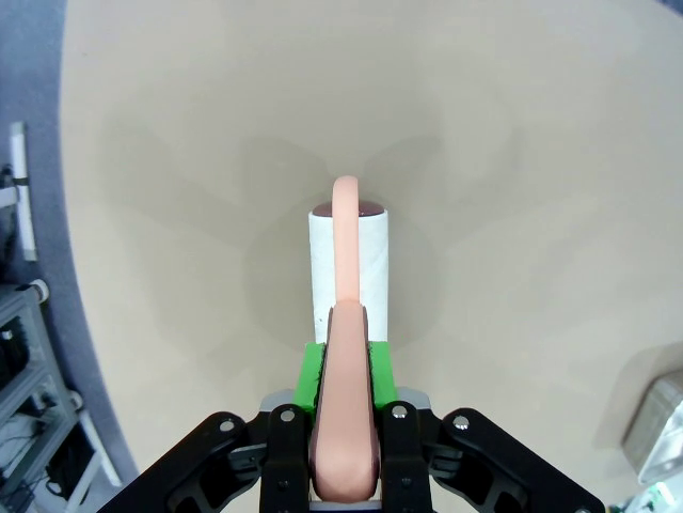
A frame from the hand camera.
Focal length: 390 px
- pixel column 125, row 418 z-depth: 280 millimetres.
- pixel column 165, row 267 camera range: 243 millimetres.
- 3D distance between pixel column 251, row 438 and pixel column 125, row 418: 257 millimetres.
- closer to viewer pixel column 274, row 156 vs pixel column 251, row 438: Pixel column 251, row 438.
- camera-to-pixel column 201, row 267 distance: 244 millimetres.
